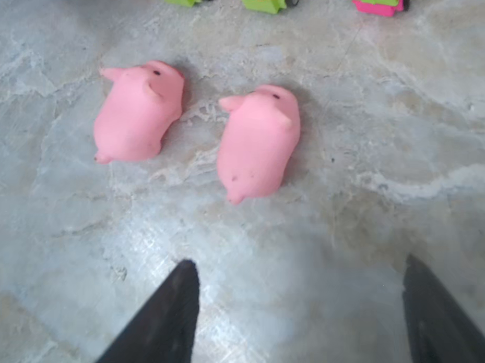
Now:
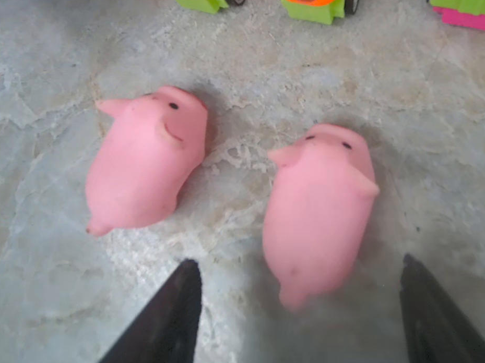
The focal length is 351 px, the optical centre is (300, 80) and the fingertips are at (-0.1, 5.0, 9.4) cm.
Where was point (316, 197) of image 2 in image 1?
[252, 130]
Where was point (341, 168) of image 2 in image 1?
[268, 110]
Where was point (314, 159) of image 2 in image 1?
[251, 105]
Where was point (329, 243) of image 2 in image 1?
[260, 161]
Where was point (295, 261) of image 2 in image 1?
[235, 173]
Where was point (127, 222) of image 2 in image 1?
[123, 155]
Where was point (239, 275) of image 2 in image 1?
[205, 195]
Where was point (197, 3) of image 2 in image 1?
out of view
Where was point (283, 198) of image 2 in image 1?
[229, 132]
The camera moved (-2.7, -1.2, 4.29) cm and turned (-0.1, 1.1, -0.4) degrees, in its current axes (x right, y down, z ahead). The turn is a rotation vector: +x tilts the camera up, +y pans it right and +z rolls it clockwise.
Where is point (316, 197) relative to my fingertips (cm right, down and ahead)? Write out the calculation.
Same point in image 1: (252, 130)
Lens distortion: small
Without the rotation = (252, 130) rotated by (0.1, -1.1, 0.4) degrees = (245, 129)
Parallax in x = 245 − 316 = -71 px
Pixels from centre = 245 − 300 = -55 px
Depth = (focal length × move right − pixels from centre × move ahead) ÷ parallax = (351 × (-2.7) − (-55) × 4.29) ÷ (-71) = (-947.7 − (-235.95)) ÷ (-71) = -711.75 ÷ (-71) = 10.0 cm
Right of the camera ≈ 0.5 cm
Down from the camera ≈ 3.1 cm
From the fingertips = (right, down, depth) − fingertips = (0.5, 3.1, 10.0) − (-0.1, 5.0, 9.4) = (0.6, -1.9, 0.6) cm
Would closing now pinch that exact spot? maybe
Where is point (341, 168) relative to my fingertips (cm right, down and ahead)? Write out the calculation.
Same point in image 1: (268, 110)
Lens distortion: small
Without the rotation = (268, 110) rotated by (0.1, -1.1, 0.4) degrees = (261, 109)
Parallax in x = 261 − 341 = -80 px
Pixels from centre = 261 − 300 = -39 px
Depth = (focal length × move right − pixels from centre × move ahead) ÷ parallax = (351 × (-2.7) − (-39) × 4.29) ÷ (-80) = (-947.7 − (-167.31)) ÷ (-80) = -780.39 ÷ (-80) = 9.8 cm
Right of the camera ≈ 1.1 cm
Down from the camera ≈ 2.3 cm
From the fingertips = (right, down, depth) − fingertips = (1.1, 2.3, 9.8) − (-0.1, 5.0, 9.4) = (1.2, -2.7, 0.4) cm
Would closing now pinch that exact spot? no
